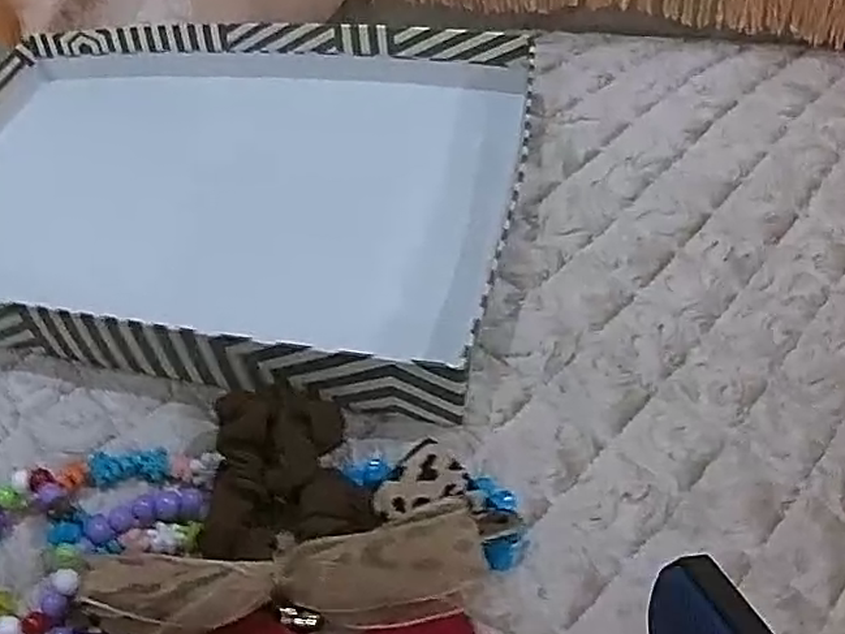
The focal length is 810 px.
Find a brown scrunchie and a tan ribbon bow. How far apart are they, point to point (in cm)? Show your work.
Brown scrunchie: pixel (271, 491), depth ~ 25.4 cm
Tan ribbon bow: pixel (415, 566), depth ~ 21.7 cm
Difference across the image ~ 4.4 cm
Depth difference = 25.4 - 21.7 = 3.7 cm
Distance = sqrt(difference across the image**2 + depth difference**2) = sqrt(4.4**2 + 3.7**2) = 5.7 cm
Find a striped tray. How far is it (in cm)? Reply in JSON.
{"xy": [495, 61], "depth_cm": 40.5}
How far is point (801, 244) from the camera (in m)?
0.315
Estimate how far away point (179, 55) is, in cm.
46.6
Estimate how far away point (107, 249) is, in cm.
37.9
